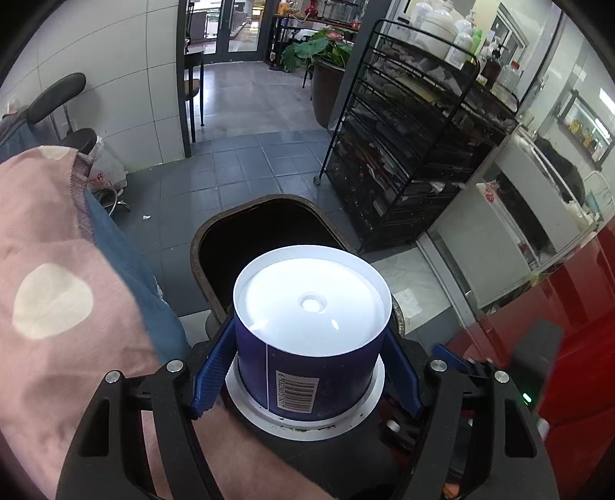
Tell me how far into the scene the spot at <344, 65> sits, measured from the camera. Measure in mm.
1329 mm.
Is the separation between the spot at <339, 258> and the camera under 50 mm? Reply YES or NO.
NO.
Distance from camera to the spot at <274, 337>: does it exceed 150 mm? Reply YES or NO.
NO.
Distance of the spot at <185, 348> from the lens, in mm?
301 mm.
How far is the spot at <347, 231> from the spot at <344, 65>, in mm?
1369 mm.
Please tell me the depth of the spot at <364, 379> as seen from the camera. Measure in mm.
87 mm.
